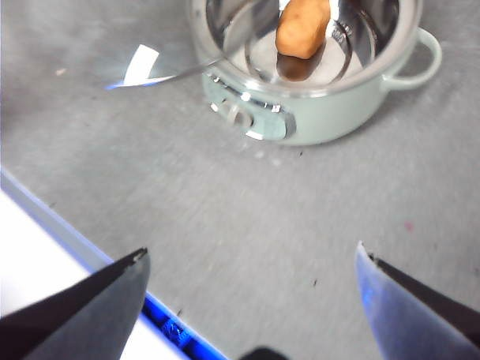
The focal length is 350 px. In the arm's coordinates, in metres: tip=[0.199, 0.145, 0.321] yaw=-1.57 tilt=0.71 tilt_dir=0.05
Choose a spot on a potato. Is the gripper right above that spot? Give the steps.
Potato: pixel (301, 27)
Spot straight below the gripper: (267, 302)
Offset right in the picture ≈ 0.037 m
Offset up in the picture ≈ 0.295 m
Picture right, in the arm's axes = (cos(yaw), sin(yaw)) = (cos(-1.57), sin(-1.57)) = (0.001, -1.000)
Picture up, in the arm's axes = (-sin(yaw), cos(yaw)) = (1.000, 0.001)
Move = offset right × picture right + offset up × picture up = 0.037 × (0.001, -1.000) + 0.295 × (1.000, 0.001) = (0.295, -0.037) m
Target = tip + move = (0.199, 0.145) + (0.295, -0.037) = (0.494, 0.108) m
Distance to move = √(0.295² + (-0.037)²) = 0.297 m
Lined up (within 0.02 m)? 0.297 ≥ 0.02, so no
